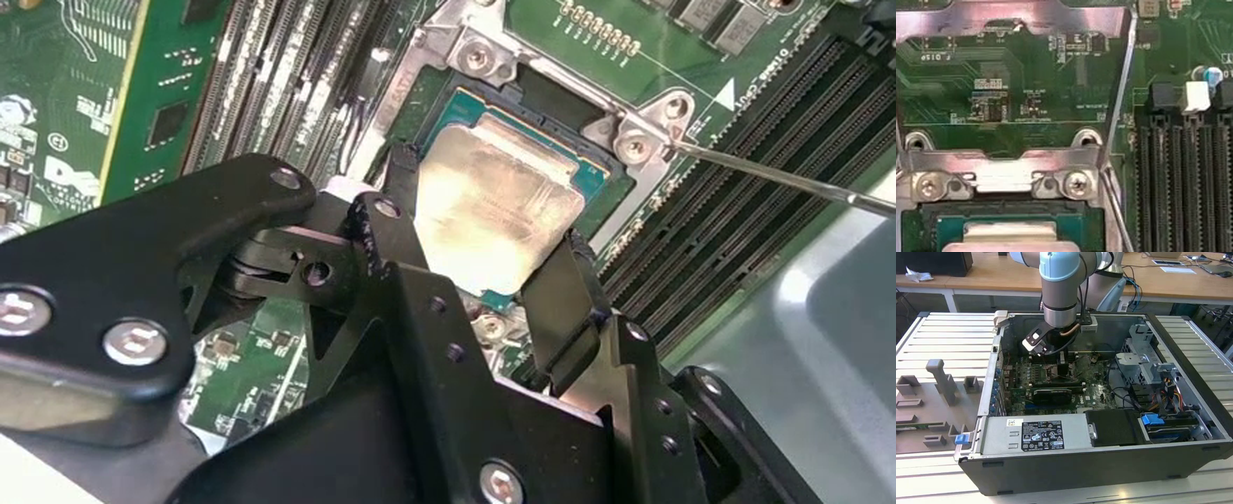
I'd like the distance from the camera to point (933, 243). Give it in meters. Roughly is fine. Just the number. 0.16
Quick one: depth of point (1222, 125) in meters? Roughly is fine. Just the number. 0.17
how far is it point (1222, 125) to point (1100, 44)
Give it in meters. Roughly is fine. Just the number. 0.05
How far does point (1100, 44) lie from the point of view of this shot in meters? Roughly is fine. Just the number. 0.17
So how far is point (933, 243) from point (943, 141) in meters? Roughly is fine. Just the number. 0.03
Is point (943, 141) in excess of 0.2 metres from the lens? no
